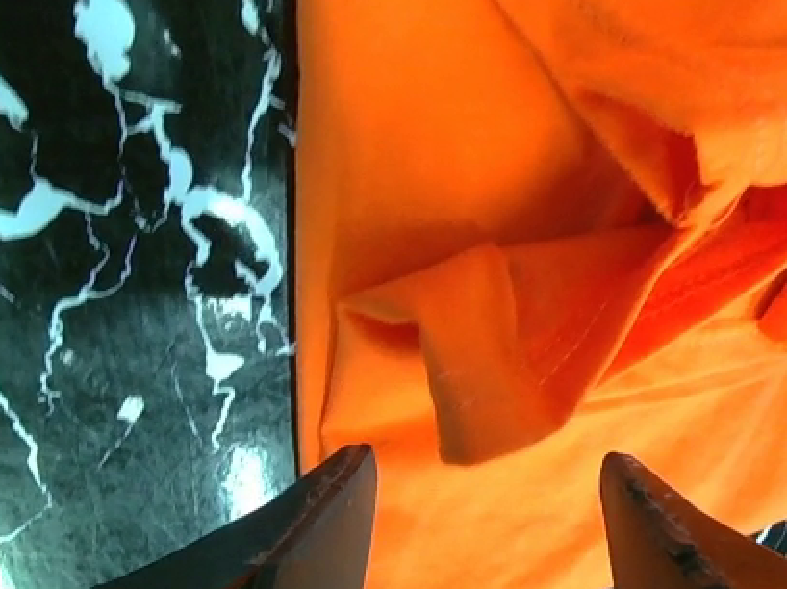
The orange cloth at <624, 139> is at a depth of 15.2 cm.
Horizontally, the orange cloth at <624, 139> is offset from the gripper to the right.
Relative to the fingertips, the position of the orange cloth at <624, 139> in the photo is higher.
